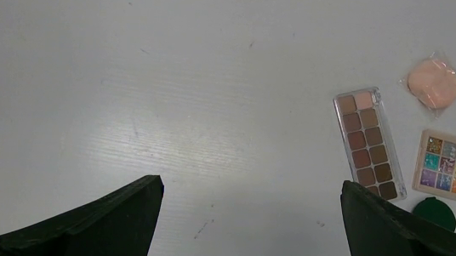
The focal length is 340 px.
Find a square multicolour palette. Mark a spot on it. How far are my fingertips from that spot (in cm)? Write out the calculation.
Where the fingertips would meet: pixel (249, 186), depth ≈ 14.9 cm
Square multicolour palette: pixel (447, 171), depth ≈ 38.1 cm
Forward = object depth − fingertip depth = 38.1 − 14.9 = 23.2 cm
Right of the fingertips ≈ 21.8 cm
Down from the fingertips ≈ 1.0 cm
Straight-line distance = √(forward² + right² + down²) = √(23.2² + 21.8² + 1.0²) = 31.9 cm
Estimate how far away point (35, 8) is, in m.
0.355
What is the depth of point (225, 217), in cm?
35.4
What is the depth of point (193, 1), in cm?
37.3
